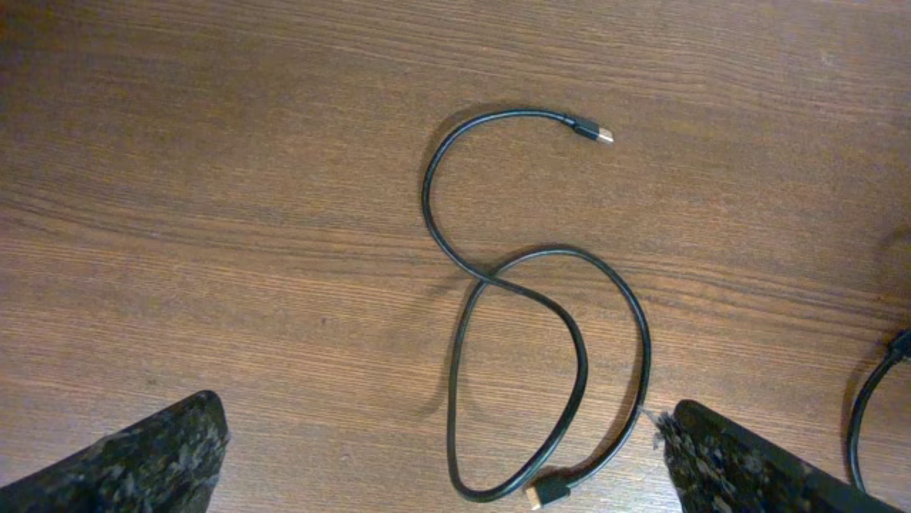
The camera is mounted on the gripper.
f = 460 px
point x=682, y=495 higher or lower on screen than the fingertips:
lower
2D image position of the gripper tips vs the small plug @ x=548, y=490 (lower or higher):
higher
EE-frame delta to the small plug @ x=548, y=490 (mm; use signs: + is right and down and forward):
+61, +199, +133
